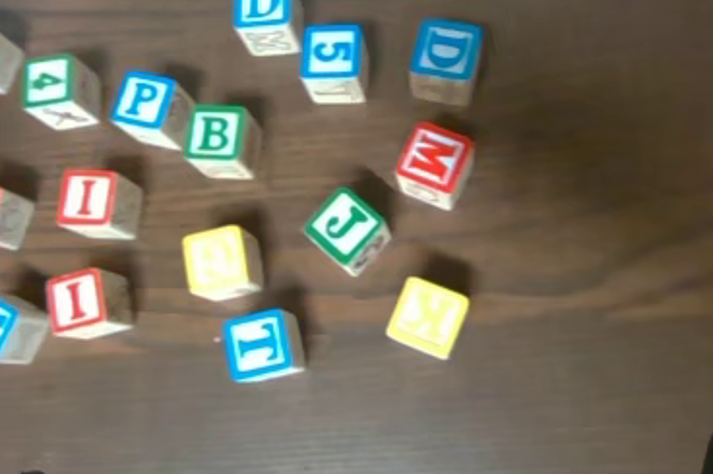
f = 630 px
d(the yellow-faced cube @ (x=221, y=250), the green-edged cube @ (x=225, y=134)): 0.061 metres
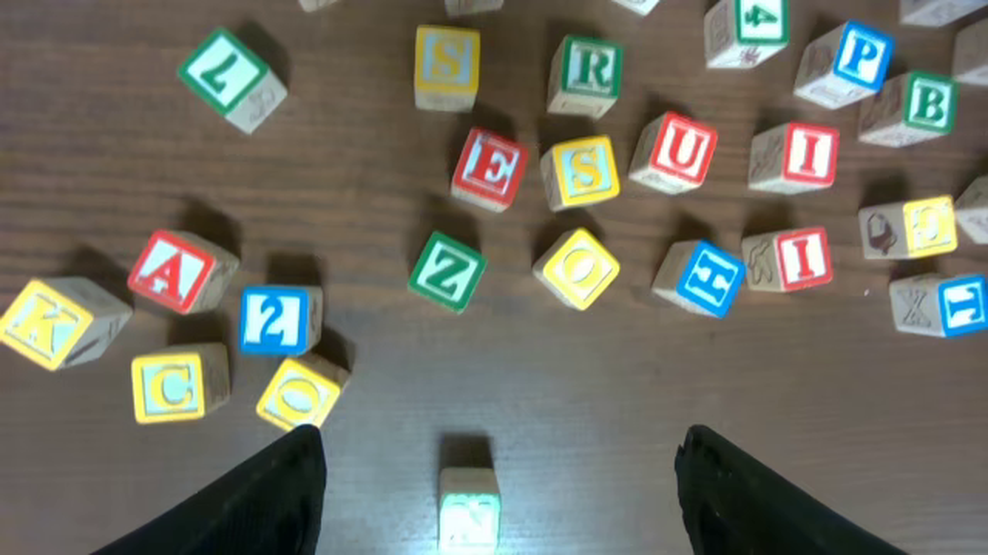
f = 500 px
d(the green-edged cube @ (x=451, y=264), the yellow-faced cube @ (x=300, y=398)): 0.094 metres
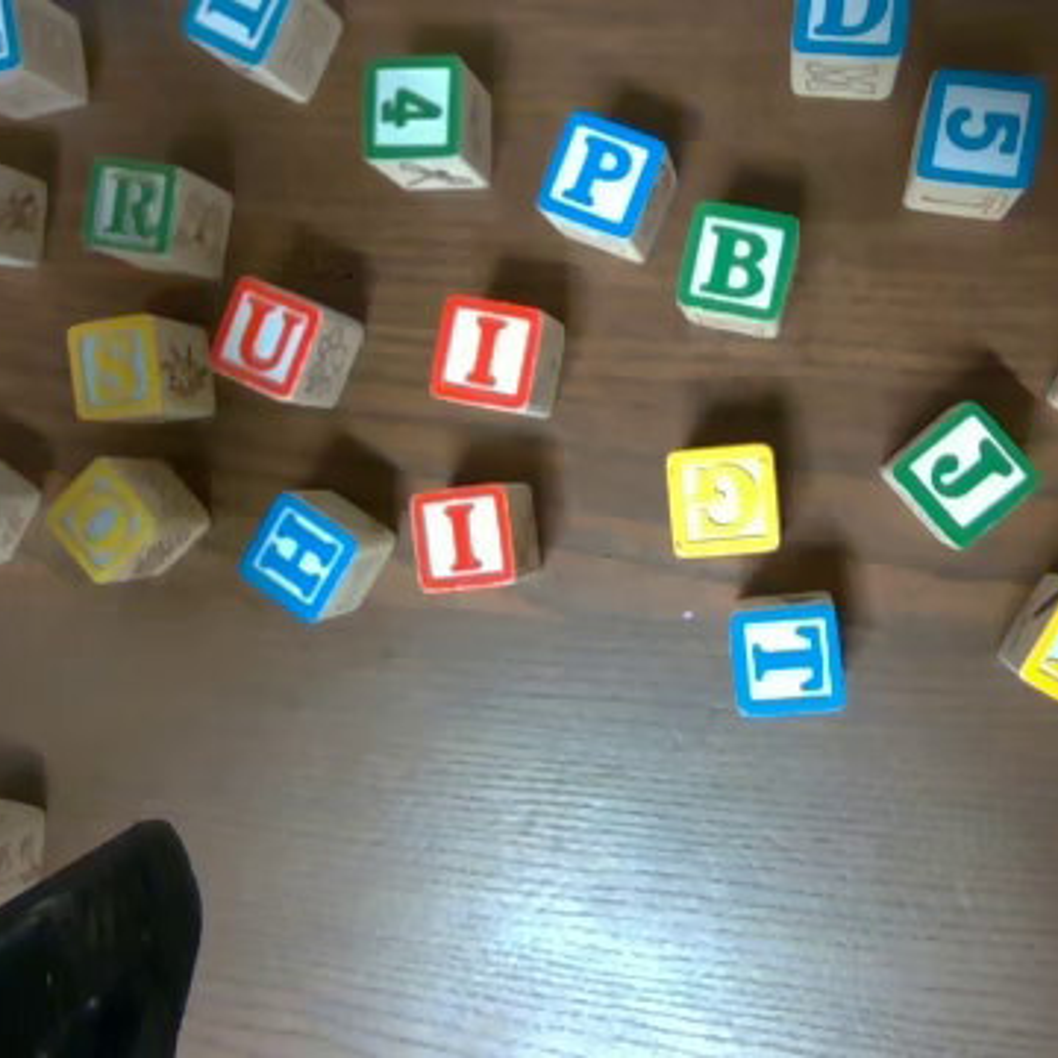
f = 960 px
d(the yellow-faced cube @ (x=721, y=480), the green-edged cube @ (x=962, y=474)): 0.066 metres
